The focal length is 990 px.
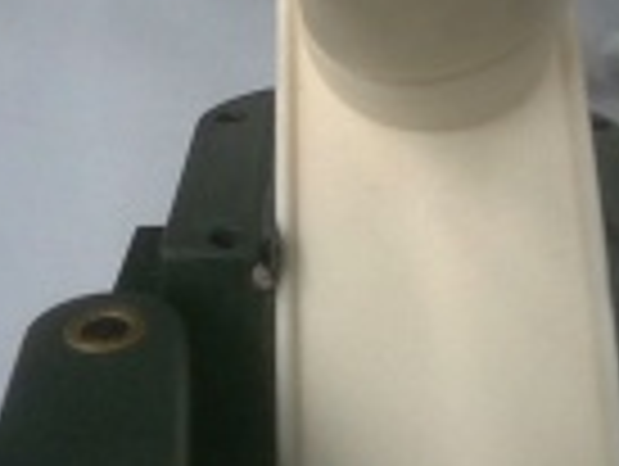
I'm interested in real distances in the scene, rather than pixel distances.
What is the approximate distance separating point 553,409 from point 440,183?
0.067 ft

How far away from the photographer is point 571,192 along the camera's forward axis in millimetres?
83

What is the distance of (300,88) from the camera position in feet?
0.289

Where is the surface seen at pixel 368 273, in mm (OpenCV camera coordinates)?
(5, 3, 82)

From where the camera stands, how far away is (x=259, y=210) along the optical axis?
8.4 cm

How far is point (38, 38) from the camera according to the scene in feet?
0.819

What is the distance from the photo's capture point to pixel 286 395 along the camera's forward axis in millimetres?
78

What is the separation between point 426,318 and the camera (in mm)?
80

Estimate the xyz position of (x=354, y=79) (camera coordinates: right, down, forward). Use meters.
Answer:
(0.004, -0.013, 0.084)

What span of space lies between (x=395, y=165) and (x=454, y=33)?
0.048 feet

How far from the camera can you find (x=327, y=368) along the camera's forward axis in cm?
7.9

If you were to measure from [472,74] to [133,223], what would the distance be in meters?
0.153

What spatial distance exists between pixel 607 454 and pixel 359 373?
1.9 cm

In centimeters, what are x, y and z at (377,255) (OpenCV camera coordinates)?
(0.6, 0.2, 8.2)

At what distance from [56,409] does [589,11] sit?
192 mm

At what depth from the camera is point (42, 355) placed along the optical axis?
7.1 cm

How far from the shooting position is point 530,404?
3.01 inches
